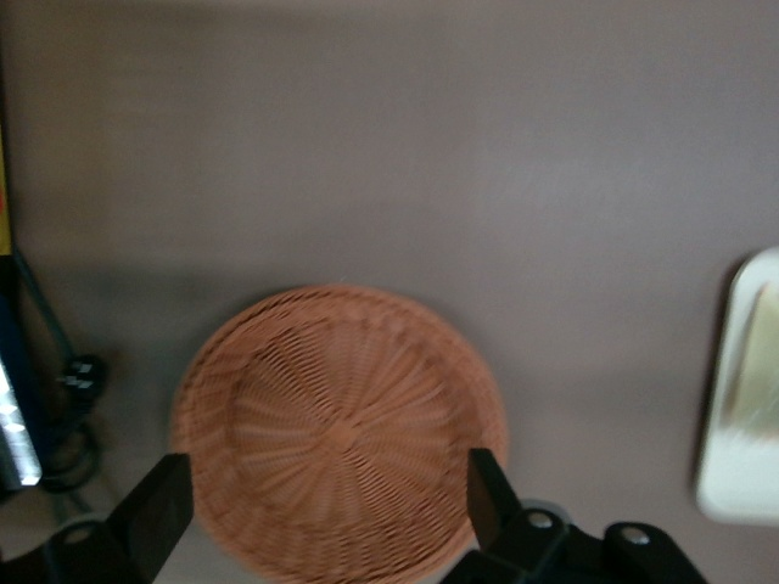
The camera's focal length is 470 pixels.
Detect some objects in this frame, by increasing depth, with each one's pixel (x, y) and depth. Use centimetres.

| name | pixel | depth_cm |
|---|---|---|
| round wicker basket | [328, 432] | 45.5 |
| white plastic tray | [738, 477] | 46.9 |
| black power cable | [77, 456] | 47.5 |

